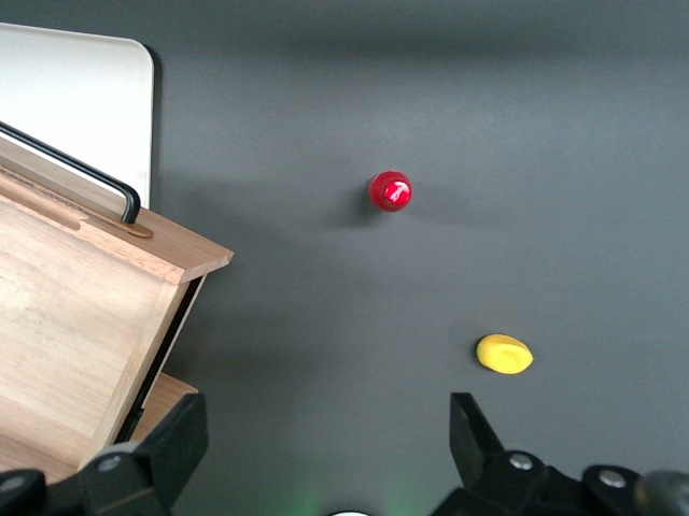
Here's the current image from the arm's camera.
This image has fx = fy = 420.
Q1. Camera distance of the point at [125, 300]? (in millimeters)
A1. About 428 millimeters.

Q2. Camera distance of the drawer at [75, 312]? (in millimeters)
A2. About 435 millimeters.

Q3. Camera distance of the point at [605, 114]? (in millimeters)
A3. About 616 millimeters.

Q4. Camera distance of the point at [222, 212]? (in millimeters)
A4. About 636 millimeters.

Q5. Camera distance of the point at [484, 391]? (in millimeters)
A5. About 691 millimeters.

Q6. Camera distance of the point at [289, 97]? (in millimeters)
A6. About 609 millimeters.

